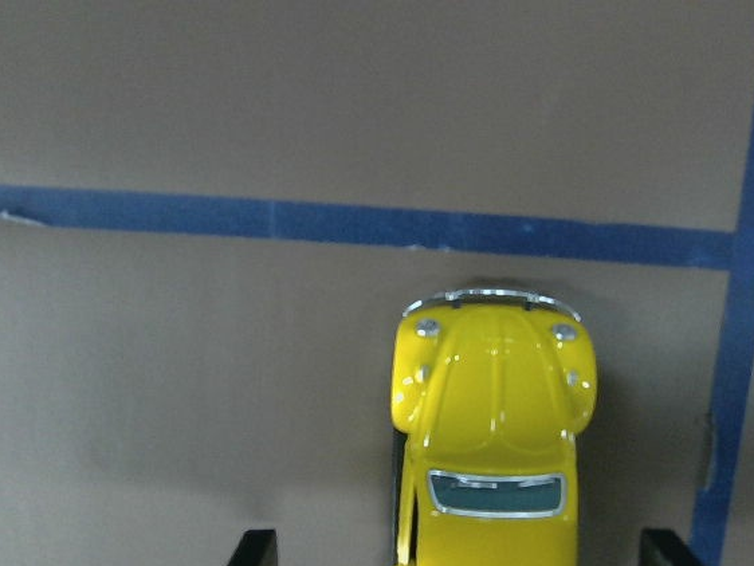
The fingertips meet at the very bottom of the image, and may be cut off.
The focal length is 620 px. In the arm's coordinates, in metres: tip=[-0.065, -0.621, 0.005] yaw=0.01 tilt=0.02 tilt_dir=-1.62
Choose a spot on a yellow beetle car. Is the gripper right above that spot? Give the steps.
Yellow beetle car: at (490, 470)
Going straight down, the gripper lands at: (454, 547)
Gap right in the image: about 0.006 m
Gap up in the image: about 0.028 m
Image right, in the arm's axes = (cos(yaw), sin(yaw)) = (cos(0.01), sin(0.01)) = (1.000, 0.010)
Image up, in the arm's axes = (-sin(yaw), cos(yaw)) = (-0.010, 1.000)
Move = gap right * image right + gap up * image up = 0.006 * (1.000, 0.010) + 0.028 * (-0.010, 1.000) = (0.006, 0.028) m
Goal = tip + move = (-0.065, -0.621) + (0.006, 0.028) = (-0.059, -0.593) m
Length of the move = sqrt(0.006^2 + 0.028^2) = 0.029 m
Lined up (within 0.02 m)? 0.029 >= 0.02, so no
